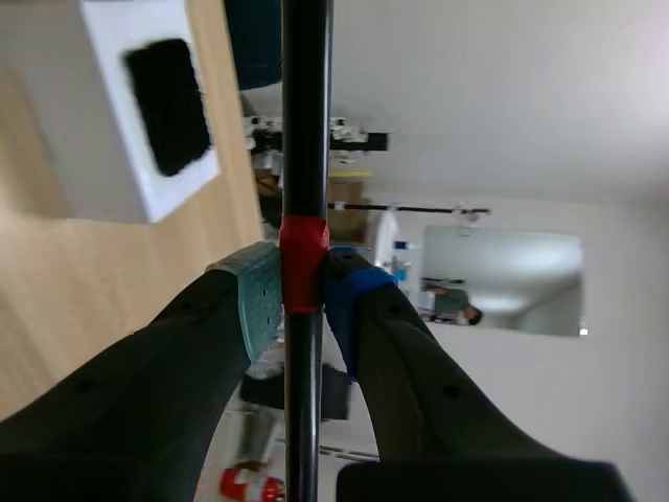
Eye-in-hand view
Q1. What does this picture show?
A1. A gripper with two dark fingers holds a black rod with a coloured wrap around it, in a room with a wooden surface, a white box and a mirror-like panel on a pale wall.

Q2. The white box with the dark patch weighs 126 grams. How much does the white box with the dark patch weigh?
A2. 126 grams

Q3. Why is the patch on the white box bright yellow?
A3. The patch on the white box is black, not yellow.

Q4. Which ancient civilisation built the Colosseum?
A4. The Romans

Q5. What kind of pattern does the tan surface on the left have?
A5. A light wood grain

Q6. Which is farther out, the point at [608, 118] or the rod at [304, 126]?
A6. the point at [608, 118]

